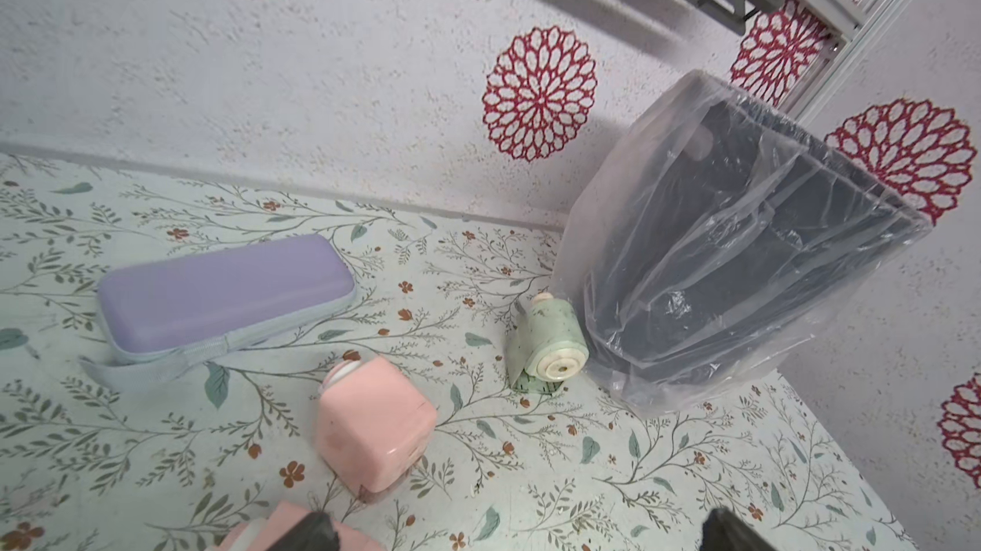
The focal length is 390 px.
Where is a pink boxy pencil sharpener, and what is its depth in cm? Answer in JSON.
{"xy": [375, 429], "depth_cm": 24.0}
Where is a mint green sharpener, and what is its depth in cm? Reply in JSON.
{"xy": [548, 345], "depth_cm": 35.5}
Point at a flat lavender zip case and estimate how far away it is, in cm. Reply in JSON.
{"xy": [222, 290], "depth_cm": 29.4}
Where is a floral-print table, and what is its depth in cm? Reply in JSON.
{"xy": [601, 537], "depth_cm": 33.2}
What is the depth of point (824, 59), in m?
0.623
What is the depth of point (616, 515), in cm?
35.0
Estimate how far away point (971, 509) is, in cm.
50.7
